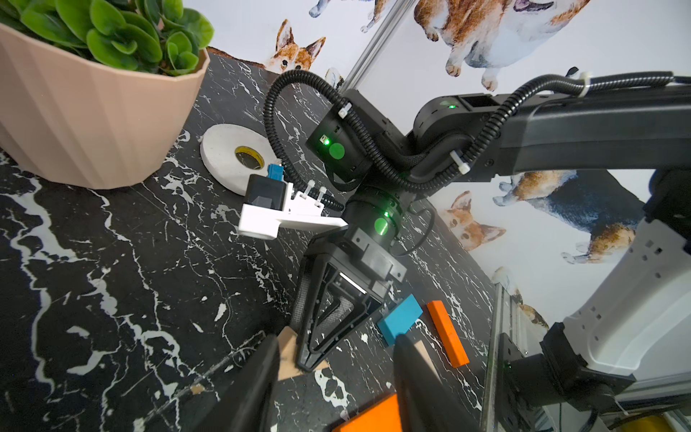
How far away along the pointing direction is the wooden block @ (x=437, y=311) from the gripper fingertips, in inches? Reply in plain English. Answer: The gripper's remaining advance to be level with the wooden block @ (x=437, y=311) is 8.4 in.
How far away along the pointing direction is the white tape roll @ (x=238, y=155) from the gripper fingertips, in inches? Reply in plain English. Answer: The gripper's remaining advance to be level with the white tape roll @ (x=238, y=155) is 10.5 in.
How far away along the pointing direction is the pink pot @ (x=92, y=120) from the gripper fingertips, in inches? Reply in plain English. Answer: The gripper's remaining advance to be level with the pink pot @ (x=92, y=120) is 3.8 in.
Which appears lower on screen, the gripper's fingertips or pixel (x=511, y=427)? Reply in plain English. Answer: In the photo, pixel (x=511, y=427) appears lower than the gripper's fingertips.
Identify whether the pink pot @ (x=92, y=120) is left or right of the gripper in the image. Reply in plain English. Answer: In the photo, the pink pot @ (x=92, y=120) is found to the left of the gripper.
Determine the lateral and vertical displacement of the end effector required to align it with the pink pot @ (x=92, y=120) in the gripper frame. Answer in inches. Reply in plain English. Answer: The sideways and vertical offset from the gripper's axis to the pink pot @ (x=92, y=120) is 6.1 in to the left and 2.6 in up.
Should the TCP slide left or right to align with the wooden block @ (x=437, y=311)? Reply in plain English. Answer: For alignment with the wooden block @ (x=437, y=311), the direction of travel is right.
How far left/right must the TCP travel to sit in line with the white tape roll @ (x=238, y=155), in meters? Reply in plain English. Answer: The left-right offset of the white tape roll @ (x=238, y=155) with respect to the end effector is 0.137 m to the left.
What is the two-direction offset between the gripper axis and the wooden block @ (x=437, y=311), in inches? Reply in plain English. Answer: The in-plane displacement from the gripper axis to the wooden block @ (x=437, y=311) amounts to 6.3 in to the right and 8.7 in down.
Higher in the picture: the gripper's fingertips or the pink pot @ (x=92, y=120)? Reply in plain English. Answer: In the picture, the pink pot @ (x=92, y=120) appears higher than the gripper's fingertips.
